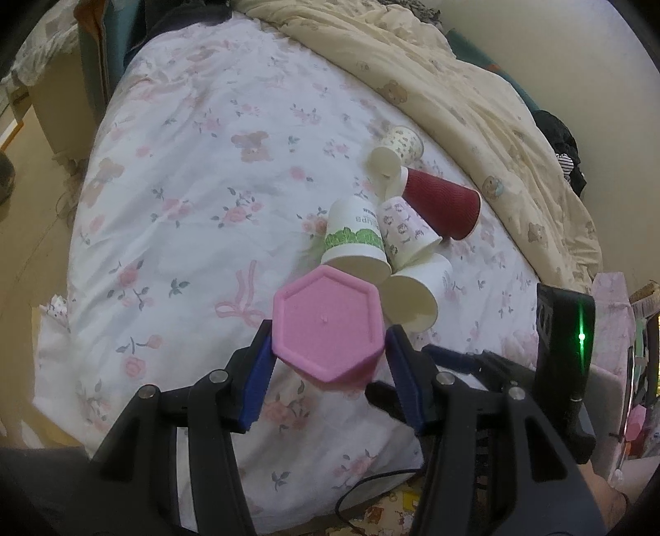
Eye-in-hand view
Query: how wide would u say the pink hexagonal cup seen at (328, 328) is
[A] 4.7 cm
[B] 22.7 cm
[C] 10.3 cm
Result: A
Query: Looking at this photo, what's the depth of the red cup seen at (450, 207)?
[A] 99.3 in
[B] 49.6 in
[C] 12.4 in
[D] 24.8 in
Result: C
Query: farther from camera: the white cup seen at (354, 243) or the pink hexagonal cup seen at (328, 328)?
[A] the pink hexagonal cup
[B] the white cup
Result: B
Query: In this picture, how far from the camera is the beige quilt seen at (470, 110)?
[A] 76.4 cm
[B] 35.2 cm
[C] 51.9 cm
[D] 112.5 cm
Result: C
